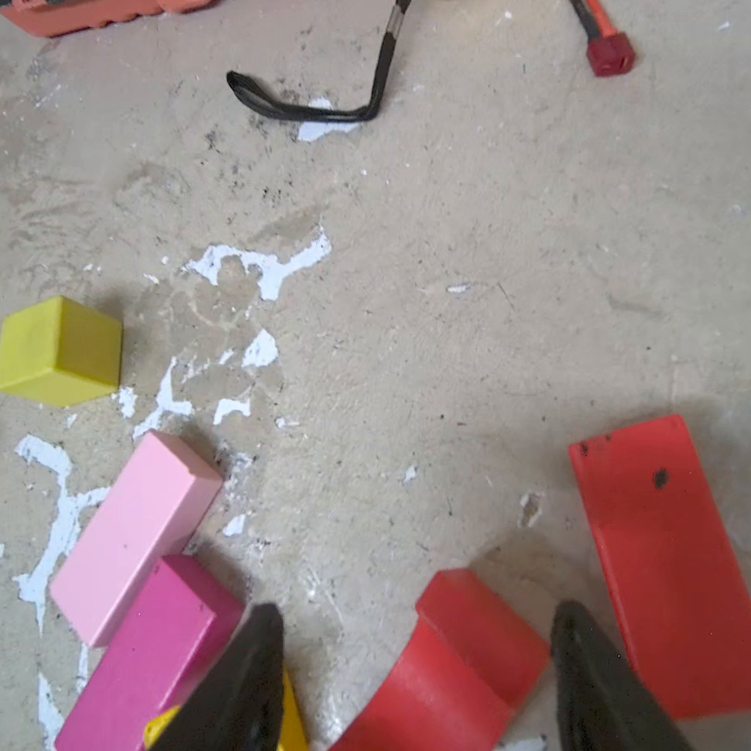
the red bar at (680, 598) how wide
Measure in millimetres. roughly 29 mm
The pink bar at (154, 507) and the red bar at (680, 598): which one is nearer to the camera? the red bar
